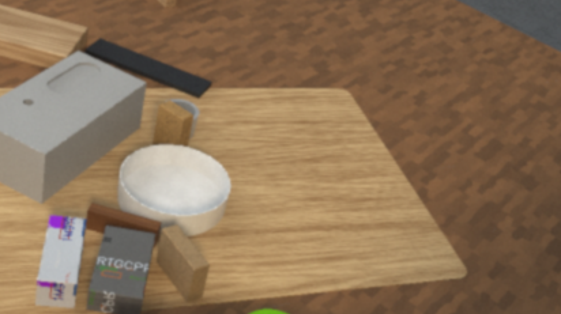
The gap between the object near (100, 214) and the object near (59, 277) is 0.7 inches.
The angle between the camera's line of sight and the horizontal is 36 degrees.
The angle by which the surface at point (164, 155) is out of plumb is 1 degree.
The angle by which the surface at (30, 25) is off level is 0 degrees.
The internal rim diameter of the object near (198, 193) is 3.9 inches.
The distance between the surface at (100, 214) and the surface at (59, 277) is 3.5 inches.
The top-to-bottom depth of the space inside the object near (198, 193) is 0.9 inches.
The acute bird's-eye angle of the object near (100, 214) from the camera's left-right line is 10 degrees.
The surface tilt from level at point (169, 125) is 90 degrees.
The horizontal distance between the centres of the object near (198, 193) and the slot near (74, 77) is 5.6 inches.
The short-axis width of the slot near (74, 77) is 1.0 inches.
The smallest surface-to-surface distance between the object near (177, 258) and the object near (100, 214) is 0.6 inches.
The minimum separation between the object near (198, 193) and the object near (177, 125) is 0.3 inches.
